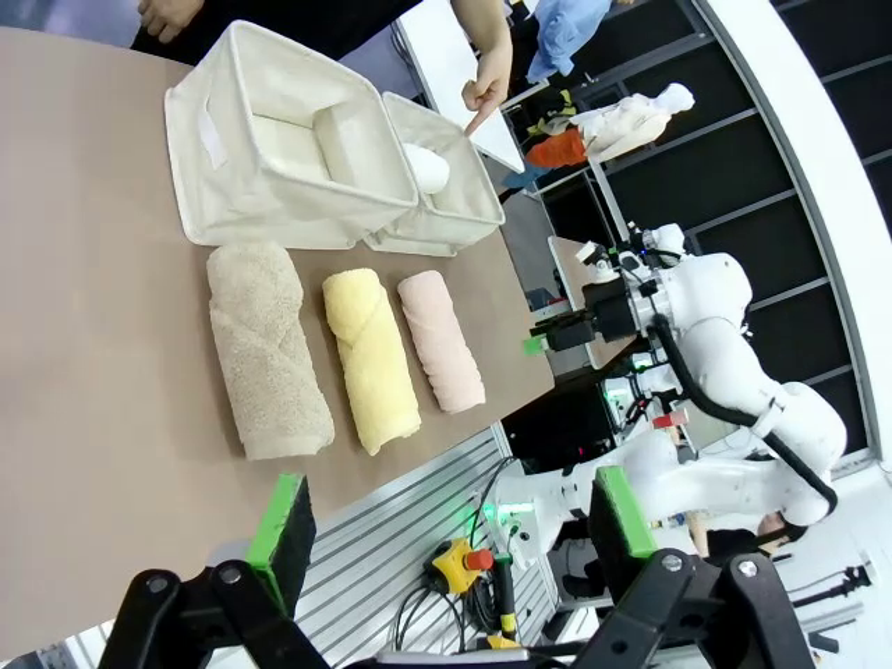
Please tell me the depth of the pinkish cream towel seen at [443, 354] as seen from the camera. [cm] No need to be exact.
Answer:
I'd say 74 cm.
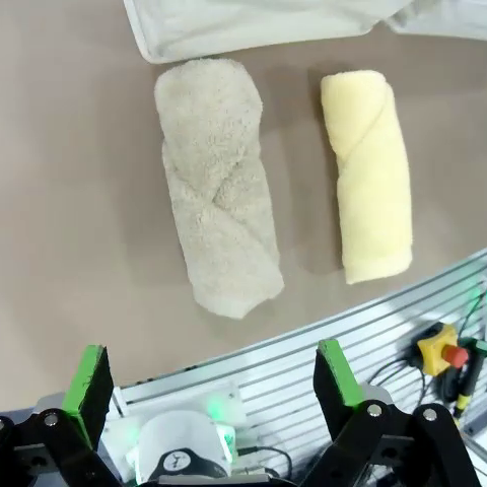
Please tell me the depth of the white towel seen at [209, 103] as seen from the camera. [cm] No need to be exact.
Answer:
I'd say 28 cm.
